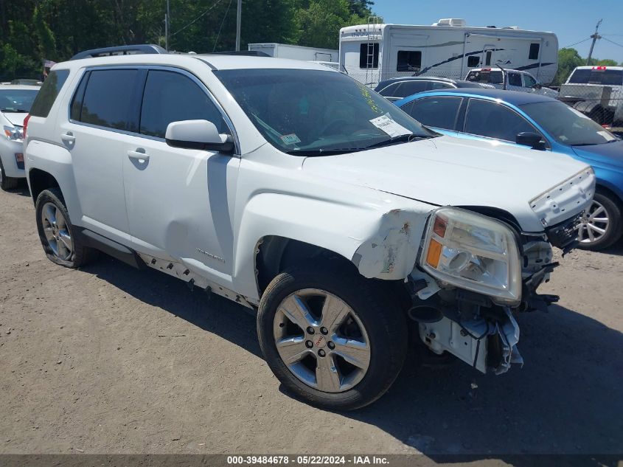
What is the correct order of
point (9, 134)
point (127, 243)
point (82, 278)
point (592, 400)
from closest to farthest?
1. point (592, 400)
2. point (127, 243)
3. point (82, 278)
4. point (9, 134)

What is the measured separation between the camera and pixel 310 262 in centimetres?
297

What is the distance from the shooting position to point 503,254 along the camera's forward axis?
8.15 feet

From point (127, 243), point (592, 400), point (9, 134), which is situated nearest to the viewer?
point (592, 400)

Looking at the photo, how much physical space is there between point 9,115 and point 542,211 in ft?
29.1

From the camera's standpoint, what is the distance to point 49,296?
181 inches

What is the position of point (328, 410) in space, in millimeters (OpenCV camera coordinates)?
(98, 1023, 3105)

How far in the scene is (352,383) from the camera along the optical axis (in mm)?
2957

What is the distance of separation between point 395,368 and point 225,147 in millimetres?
1599

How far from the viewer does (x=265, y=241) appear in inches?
123

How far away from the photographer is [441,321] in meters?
2.75

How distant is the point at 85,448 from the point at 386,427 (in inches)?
63.7

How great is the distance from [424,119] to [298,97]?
155 inches

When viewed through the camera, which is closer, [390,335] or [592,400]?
[390,335]

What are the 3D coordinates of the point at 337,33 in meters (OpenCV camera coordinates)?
(2.94, -22.78, 61.22)

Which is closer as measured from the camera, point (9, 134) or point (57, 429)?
point (57, 429)

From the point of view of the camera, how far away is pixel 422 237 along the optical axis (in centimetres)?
257

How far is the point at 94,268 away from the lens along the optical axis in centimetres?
523

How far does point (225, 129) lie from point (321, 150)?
25.2 inches

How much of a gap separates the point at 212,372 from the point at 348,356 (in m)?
1.06

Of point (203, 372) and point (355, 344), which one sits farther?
point (203, 372)

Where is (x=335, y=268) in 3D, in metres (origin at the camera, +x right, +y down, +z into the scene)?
(0.13, 0.19, 2.86)

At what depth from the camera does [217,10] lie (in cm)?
3850
